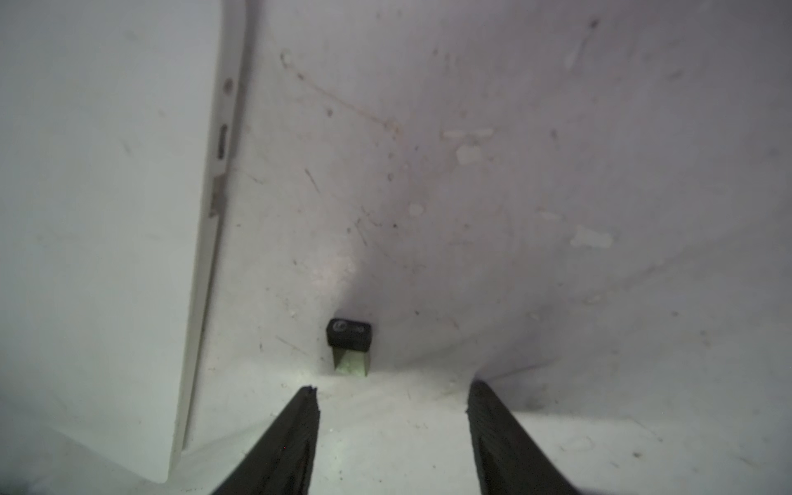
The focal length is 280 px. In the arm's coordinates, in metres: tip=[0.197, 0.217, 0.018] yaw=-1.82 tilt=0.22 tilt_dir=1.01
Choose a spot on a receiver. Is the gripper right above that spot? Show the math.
Receiver: pixel (349, 344)
Spot straight below the gripper: (396, 384)
Error right in the picture ≈ -0.014 m
Error up in the picture ≈ 0.018 m
Picture right, in the arm's axes = (cos(yaw), sin(yaw)) = (cos(-1.82), sin(-1.82)) = (-0.247, -0.969)
Picture up, in the arm's axes = (-sin(yaw), cos(yaw)) = (0.969, -0.247)
Move = error right × picture right + error up × picture up = -0.014 × (-0.247, -0.969) + 0.018 × (0.969, -0.247) = (0.021, 0.009) m
Target = tip + move = (0.197, 0.217) + (0.021, 0.009) = (0.218, 0.226) m
Distance to move = √(0.021² + 0.009²) = 0.023 m
Lined up (within 0.02 m)? 0.023 ≥ 0.02, so no
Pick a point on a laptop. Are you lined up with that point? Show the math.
Laptop: pixel (107, 213)
Spot straight below the gripper: (396, 384)
Error right in the picture ≈ -0.078 m
Error up in the picture ≈ 0.060 m
Picture right, in the arm's axes = (cos(yaw), sin(yaw)) = (cos(-1.82), sin(-1.82)) = (-0.247, -0.969)
Picture up, in the arm's axes = (-sin(yaw), cos(yaw)) = (0.969, -0.247)
Move = error right × picture right + error up × picture up = -0.078 × (-0.247, -0.969) + 0.060 × (0.969, -0.247) = (0.077, 0.061) m
Target = tip + move = (0.197, 0.217) + (0.077, 0.061) = (0.274, 0.278) m
Distance to move = √(0.077² + 0.061²) = 0.098 m
Lined up (within 0.02 m)? 0.098 ≥ 0.02, so no
